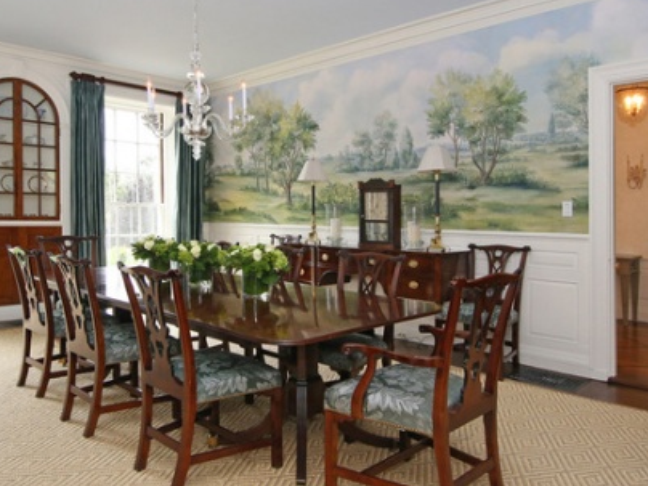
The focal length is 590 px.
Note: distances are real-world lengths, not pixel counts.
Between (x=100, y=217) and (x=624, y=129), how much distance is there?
19.9 feet

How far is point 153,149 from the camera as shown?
7.80 metres

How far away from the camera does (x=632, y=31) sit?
404 centimetres

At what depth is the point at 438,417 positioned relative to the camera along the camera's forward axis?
213cm

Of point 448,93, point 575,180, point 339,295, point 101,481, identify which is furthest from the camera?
point 448,93

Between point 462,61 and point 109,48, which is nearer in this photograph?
point 462,61

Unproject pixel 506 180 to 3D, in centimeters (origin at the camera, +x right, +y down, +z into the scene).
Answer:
(150, -52, 478)

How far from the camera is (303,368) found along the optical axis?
250 centimetres

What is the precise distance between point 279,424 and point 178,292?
807 mm

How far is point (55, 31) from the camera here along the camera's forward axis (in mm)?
5863

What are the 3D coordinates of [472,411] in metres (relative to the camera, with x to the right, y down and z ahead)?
(0.59, 0.67, 2.28)

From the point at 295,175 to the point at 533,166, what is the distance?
293 cm

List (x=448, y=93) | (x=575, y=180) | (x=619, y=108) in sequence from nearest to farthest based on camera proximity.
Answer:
1. (x=575, y=180)
2. (x=448, y=93)
3. (x=619, y=108)

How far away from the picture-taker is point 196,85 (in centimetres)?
363

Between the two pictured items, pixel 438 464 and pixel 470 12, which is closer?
pixel 438 464

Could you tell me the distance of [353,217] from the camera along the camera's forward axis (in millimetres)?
6111

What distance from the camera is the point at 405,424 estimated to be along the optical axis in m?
2.22

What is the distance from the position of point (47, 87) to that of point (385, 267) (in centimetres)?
440

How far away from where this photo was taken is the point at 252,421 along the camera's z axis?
351 centimetres

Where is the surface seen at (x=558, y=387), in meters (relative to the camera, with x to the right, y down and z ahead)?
(1.65, 1.01, 4.02)

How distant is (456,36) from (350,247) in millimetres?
2107

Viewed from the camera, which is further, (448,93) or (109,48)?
(109,48)

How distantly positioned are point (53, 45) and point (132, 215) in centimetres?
215
